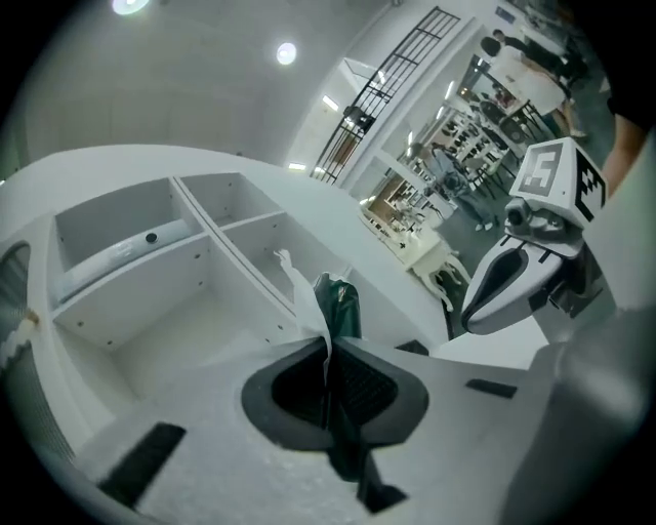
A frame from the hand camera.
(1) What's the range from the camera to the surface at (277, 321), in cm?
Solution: Looks like 32.3 cm.
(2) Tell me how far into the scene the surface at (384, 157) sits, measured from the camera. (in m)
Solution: Roughly 3.085 m.
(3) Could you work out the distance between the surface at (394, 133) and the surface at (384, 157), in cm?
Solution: The distance is about 66.7 cm.
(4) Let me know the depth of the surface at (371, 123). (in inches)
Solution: 112.5 in or so.
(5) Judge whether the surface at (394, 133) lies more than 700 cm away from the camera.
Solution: no
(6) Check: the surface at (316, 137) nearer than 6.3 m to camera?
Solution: yes
